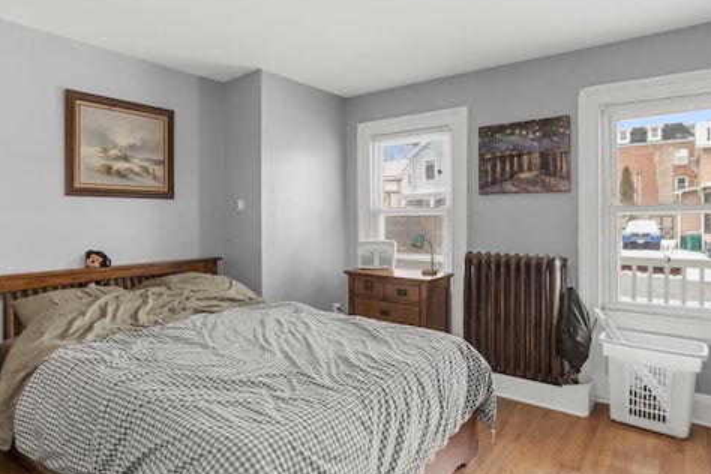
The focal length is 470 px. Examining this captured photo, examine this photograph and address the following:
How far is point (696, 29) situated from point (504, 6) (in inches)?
51.0

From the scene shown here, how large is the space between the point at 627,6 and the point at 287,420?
2.85 meters

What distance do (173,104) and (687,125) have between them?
357 cm

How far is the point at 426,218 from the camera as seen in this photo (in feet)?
14.1

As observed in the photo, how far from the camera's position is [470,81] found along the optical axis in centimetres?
390

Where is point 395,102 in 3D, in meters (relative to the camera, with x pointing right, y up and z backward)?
(0.35, 1.23, -4.31)

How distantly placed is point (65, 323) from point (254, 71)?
92.6 inches

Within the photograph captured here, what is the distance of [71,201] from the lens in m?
2.95

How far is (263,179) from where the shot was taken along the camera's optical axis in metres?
3.68

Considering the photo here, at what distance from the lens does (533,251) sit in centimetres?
368

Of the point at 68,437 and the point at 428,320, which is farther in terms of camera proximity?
the point at 428,320

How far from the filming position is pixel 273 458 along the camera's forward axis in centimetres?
130

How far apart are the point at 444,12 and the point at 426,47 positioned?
1.84 feet

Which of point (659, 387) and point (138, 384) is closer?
point (138, 384)

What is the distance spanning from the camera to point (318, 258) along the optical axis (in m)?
4.32

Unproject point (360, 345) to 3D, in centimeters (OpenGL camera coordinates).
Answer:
(2, -52, -230)

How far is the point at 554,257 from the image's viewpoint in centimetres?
350

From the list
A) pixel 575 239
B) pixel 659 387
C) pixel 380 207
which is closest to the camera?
pixel 659 387

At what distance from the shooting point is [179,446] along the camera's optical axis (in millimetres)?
1391

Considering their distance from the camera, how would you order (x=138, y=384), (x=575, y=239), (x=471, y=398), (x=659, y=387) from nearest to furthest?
(x=138, y=384)
(x=471, y=398)
(x=659, y=387)
(x=575, y=239)

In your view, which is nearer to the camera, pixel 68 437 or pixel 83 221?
pixel 68 437

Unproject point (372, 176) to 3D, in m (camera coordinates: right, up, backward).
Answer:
(0.15, 0.59, -4.54)

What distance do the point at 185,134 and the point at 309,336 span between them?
7.06ft
